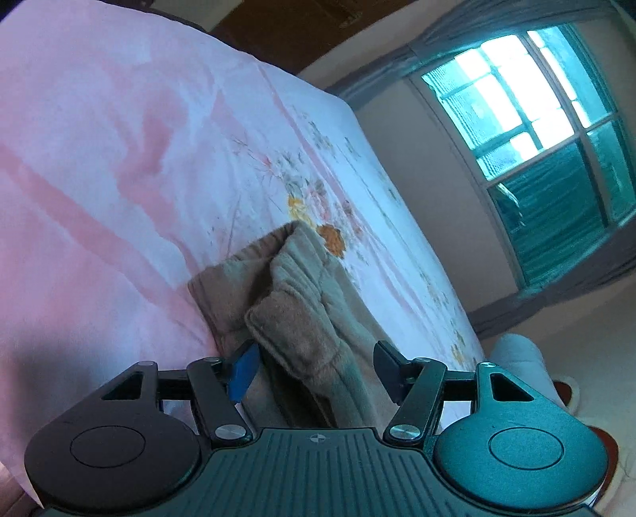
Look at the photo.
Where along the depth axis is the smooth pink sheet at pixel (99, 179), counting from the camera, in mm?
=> 137mm
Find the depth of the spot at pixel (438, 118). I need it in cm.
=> 144.0cm
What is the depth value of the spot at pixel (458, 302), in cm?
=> 125.5cm
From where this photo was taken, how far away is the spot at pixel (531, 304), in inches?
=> 63.6in
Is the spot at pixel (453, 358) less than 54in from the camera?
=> yes
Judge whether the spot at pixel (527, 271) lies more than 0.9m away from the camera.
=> yes
